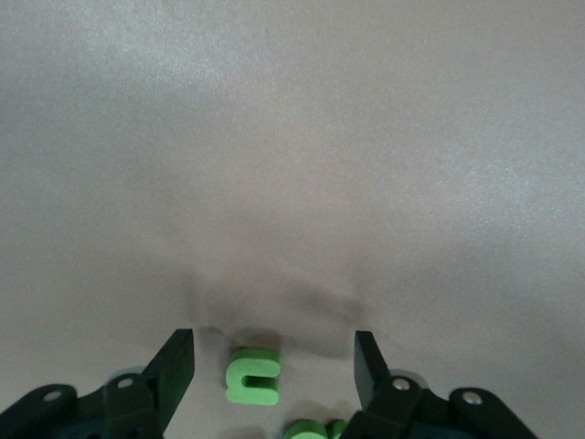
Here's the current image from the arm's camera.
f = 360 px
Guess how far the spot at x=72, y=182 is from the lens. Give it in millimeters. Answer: 150
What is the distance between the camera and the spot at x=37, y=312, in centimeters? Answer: 16.2
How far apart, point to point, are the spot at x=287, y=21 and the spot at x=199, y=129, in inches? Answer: 2.1
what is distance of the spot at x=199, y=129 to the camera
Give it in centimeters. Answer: 14.4
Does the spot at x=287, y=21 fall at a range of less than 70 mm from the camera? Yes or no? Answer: No
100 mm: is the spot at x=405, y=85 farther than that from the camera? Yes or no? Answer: Yes
